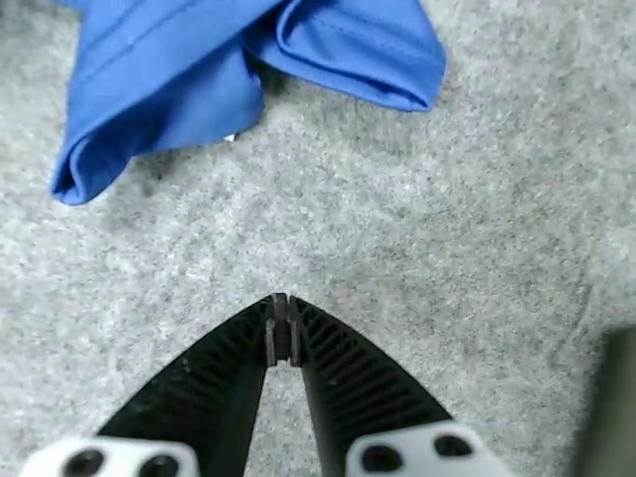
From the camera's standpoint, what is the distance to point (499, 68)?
0.149m

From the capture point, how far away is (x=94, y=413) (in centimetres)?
16.7

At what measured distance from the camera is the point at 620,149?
153 mm

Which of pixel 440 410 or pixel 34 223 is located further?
pixel 34 223

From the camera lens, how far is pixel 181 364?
10.3cm

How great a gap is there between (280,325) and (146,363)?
68 millimetres

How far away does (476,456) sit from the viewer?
0.244 ft

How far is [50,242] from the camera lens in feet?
0.507

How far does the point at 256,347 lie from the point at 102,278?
74 mm

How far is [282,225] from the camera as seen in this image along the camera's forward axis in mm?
156

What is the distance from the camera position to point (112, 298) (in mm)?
159

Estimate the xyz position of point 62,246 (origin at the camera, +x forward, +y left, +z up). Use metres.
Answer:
(0.155, 0.083, -0.004)

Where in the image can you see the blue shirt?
(200, 60)

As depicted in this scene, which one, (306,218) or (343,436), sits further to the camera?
(306,218)

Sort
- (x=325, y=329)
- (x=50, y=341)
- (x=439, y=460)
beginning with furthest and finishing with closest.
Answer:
(x=50, y=341) → (x=325, y=329) → (x=439, y=460)

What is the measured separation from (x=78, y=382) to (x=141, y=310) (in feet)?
0.120

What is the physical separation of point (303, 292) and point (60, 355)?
0.090 m

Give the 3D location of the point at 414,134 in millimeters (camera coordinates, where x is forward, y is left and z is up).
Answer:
(152, -37, 33)
